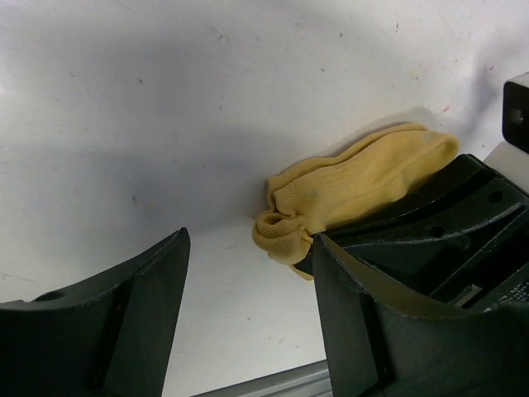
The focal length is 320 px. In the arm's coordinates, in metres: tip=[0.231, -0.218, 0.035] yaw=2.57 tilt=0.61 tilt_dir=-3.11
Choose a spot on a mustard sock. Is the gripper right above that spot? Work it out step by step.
Mustard sock: pixel (322, 193)
Spot straight below the gripper: (225, 209)
Error right in the picture ≈ 0.051 m
Error up in the picture ≈ 0.004 m
Picture right, in the arm's axes = (cos(yaw), sin(yaw)) = (cos(2.57), sin(2.57)) = (-0.841, 0.541)
Picture up, in the arm's axes = (-sin(yaw), cos(yaw)) = (-0.541, -0.841)
Move = error right · picture right + error up · picture up = 0.051 · (-0.841, 0.541) + 0.004 · (-0.541, -0.841) = (-0.045, 0.024) m
Goal = tip + move = (0.231, -0.218) + (-0.045, 0.024) = (0.186, -0.194) m
Length of the move = √((-0.045)² + 0.024²) = 0.051 m
Lined up (within 0.02 m)? 0.051 ≥ 0.02, so no
